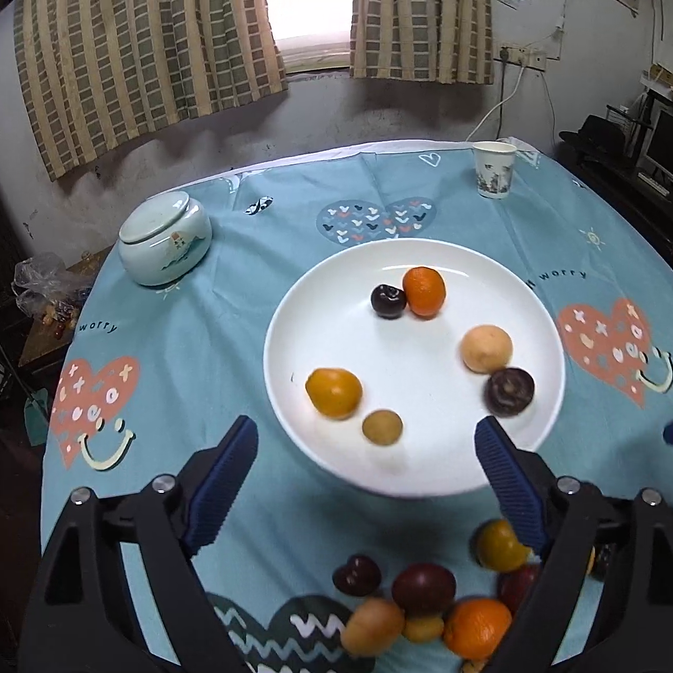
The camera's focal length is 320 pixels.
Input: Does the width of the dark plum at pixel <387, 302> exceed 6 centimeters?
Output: no
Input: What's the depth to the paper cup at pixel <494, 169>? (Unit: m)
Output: Estimated at 0.413 meters.
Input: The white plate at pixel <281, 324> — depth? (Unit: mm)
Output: Around 275 millimeters.
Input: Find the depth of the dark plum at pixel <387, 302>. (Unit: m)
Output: Somewhere near 0.288 meters.
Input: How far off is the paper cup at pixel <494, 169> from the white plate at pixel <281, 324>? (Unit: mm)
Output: It's about 383 millimeters.
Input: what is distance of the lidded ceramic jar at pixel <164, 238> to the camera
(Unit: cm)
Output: Depth: 31.7 centimeters.
